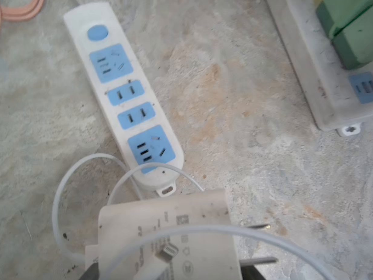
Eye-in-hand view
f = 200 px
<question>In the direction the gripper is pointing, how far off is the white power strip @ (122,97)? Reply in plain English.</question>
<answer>The approach-axis offset between the TCP and the white power strip @ (122,97) is 14 cm.</answer>
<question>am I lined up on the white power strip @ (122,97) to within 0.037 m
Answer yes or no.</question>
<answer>no</answer>
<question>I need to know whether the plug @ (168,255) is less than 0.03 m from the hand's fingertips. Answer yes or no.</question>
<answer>yes</answer>
